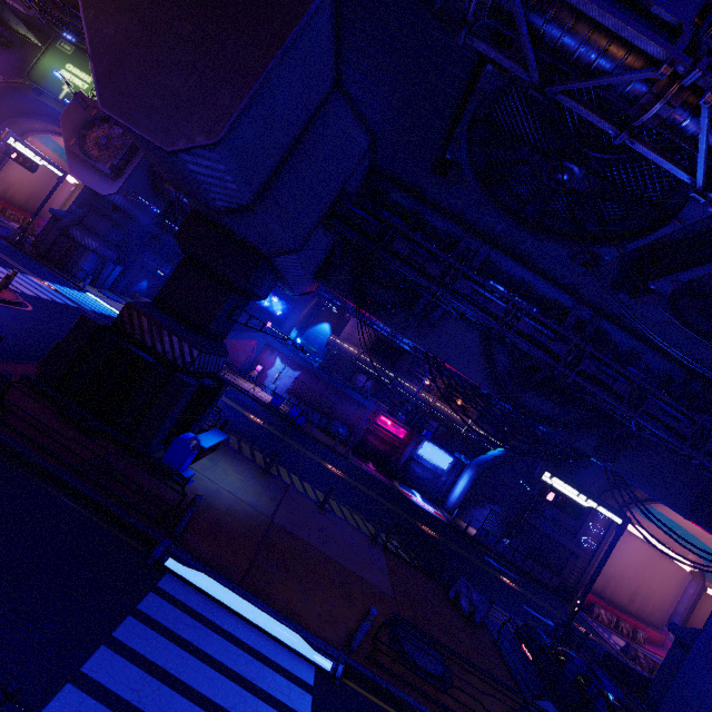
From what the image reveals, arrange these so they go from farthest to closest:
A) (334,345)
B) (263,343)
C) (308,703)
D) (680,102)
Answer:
(334,345)
(263,343)
(308,703)
(680,102)

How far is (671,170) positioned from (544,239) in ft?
17.0

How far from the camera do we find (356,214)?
1224 centimetres

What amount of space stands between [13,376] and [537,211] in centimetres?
1578

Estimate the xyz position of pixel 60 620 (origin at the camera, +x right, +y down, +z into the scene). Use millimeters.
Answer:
(-4638, 4149, 5590)

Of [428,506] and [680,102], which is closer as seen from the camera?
[680,102]

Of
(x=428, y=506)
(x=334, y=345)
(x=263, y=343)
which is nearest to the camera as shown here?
(x=428, y=506)

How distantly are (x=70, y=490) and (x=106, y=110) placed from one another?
8.31m

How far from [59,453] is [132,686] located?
233 inches

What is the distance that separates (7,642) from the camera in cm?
493

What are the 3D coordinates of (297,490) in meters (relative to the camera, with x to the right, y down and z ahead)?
(-2.62, 6.03, 16.00)

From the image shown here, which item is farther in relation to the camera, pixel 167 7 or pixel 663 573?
pixel 663 573

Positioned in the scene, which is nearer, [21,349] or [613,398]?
[613,398]

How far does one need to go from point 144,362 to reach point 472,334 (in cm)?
1269

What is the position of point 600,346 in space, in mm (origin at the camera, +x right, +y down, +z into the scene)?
(10423, -404, 15195)

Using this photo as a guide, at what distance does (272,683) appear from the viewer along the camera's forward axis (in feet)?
22.1

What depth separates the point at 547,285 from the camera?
44.7ft

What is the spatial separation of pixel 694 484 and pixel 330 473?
17990 mm

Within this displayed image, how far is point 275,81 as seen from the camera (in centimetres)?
807

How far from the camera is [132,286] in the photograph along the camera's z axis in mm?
37375

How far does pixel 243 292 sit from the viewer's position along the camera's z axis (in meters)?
12.7

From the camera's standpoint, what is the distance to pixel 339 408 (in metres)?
35.5

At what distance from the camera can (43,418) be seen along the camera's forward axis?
32.0 feet
